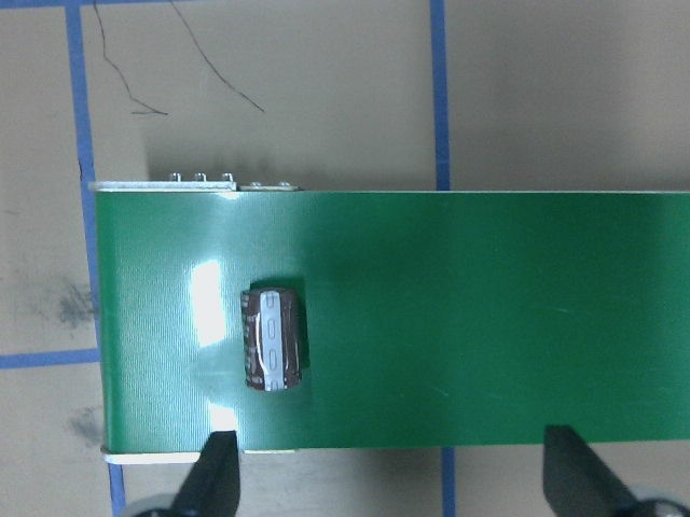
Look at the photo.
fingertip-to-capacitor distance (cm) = 13.4
